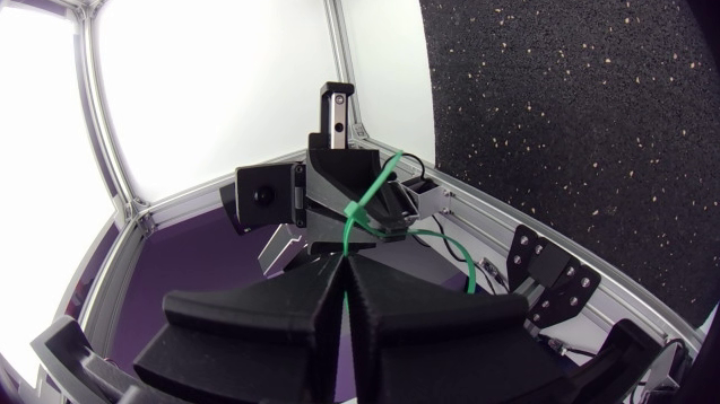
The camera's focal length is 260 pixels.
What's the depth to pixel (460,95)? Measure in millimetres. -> 370
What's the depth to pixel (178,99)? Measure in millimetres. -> 537
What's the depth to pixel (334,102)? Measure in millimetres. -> 167
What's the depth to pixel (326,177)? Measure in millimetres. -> 140
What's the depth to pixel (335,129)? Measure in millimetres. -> 174
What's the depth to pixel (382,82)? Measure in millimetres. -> 583
